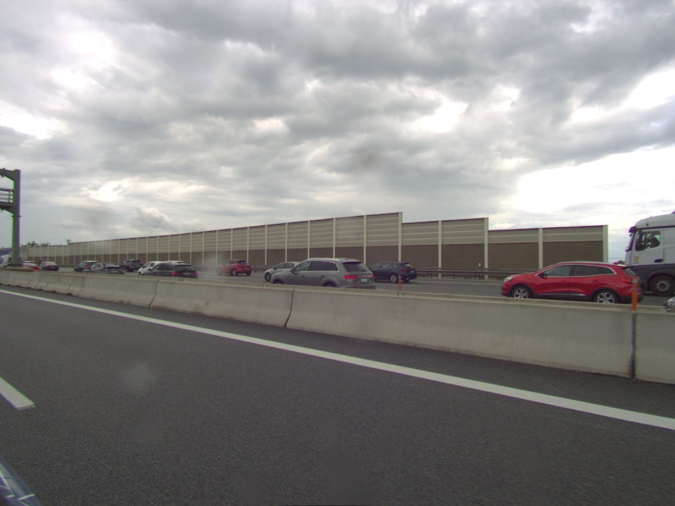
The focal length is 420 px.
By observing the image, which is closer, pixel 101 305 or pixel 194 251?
pixel 101 305

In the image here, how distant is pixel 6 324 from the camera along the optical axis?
9856mm

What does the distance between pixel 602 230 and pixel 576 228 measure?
5.01 feet

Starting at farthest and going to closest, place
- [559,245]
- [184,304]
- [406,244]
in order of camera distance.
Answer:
[406,244] → [559,245] → [184,304]

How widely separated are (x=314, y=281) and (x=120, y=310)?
7085 millimetres

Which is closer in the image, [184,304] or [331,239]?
[184,304]

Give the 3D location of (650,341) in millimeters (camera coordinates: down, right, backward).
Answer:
(1039, 3765, -5187)

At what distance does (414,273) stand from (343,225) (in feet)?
55.6

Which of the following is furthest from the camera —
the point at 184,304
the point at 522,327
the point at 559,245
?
the point at 559,245

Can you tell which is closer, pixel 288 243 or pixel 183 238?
pixel 288 243

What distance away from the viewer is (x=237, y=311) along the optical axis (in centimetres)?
1010

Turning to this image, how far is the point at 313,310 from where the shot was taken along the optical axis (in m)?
8.60

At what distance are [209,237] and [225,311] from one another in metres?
55.0

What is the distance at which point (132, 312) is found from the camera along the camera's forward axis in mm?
12329

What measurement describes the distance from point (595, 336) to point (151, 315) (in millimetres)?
10490

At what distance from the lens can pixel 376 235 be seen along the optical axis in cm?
4096

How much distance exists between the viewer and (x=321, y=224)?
45742 millimetres

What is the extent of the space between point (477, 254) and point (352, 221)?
13330 millimetres

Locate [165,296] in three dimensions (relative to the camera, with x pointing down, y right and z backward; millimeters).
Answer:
(1257, -5138, -12399)

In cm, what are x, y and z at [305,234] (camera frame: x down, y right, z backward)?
(-204, -364, -4768)

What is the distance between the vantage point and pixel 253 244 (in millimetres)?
54596

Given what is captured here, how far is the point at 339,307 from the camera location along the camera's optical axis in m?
8.20

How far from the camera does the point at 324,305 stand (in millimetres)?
8447
